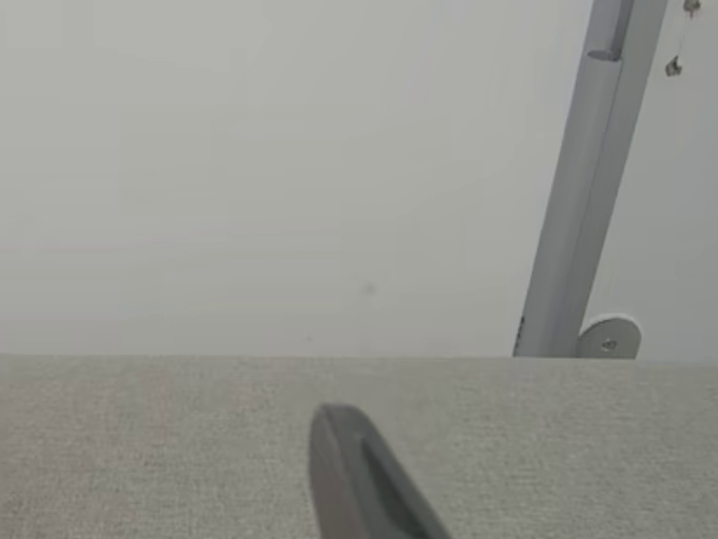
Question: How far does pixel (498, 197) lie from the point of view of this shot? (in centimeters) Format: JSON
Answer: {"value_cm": 58.0}

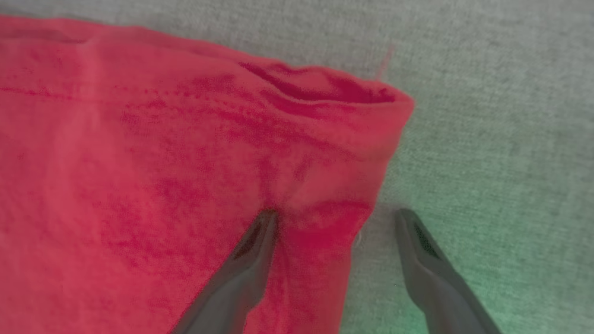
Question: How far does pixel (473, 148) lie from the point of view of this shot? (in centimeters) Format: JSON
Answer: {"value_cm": 9.7}

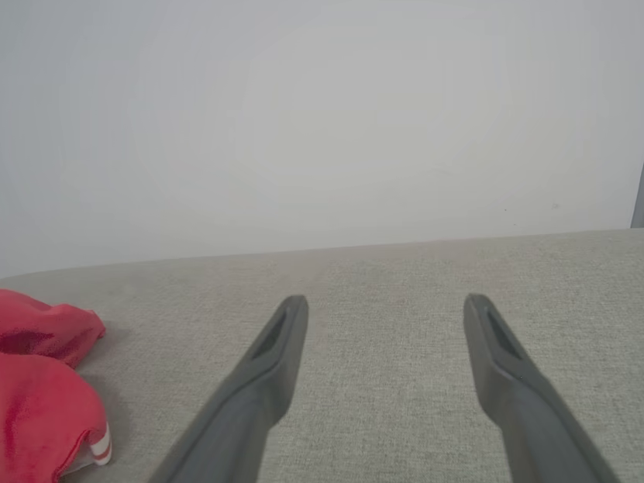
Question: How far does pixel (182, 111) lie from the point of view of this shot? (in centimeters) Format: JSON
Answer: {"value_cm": 54.4}

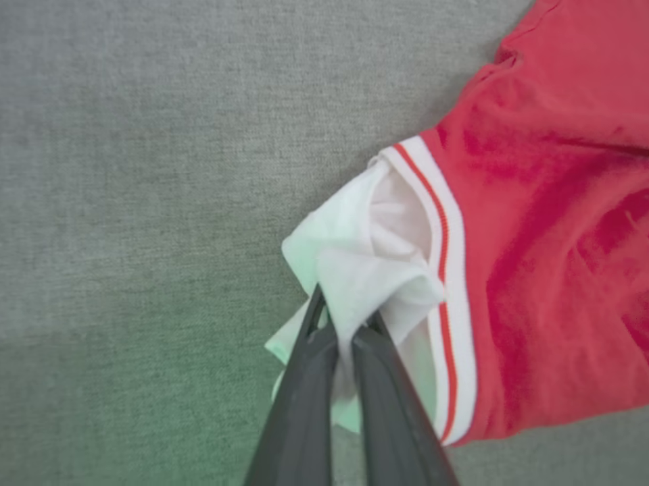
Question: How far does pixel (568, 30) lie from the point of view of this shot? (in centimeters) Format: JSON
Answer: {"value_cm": 16.1}

